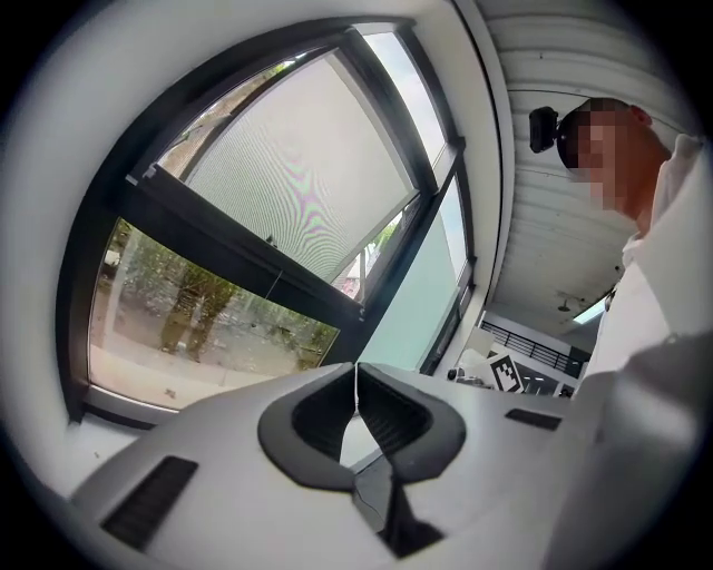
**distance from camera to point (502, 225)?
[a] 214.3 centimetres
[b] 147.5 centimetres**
b

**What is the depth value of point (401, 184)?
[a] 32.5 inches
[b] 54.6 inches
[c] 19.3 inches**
a

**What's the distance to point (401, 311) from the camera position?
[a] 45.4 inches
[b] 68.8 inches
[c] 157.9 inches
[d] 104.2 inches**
a

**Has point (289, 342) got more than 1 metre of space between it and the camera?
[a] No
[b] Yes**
a

